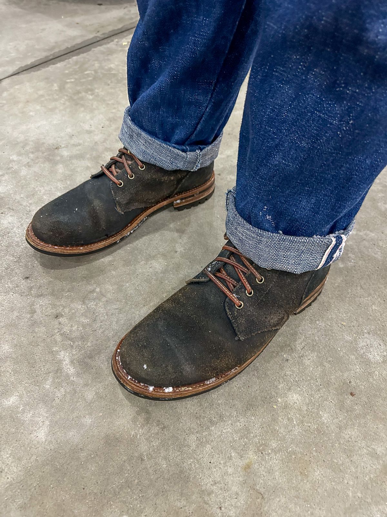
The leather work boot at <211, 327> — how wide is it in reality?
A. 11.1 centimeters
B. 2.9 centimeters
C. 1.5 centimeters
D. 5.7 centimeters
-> A
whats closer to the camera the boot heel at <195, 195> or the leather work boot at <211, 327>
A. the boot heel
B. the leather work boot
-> B
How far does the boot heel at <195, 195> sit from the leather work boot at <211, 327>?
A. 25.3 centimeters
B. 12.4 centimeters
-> A
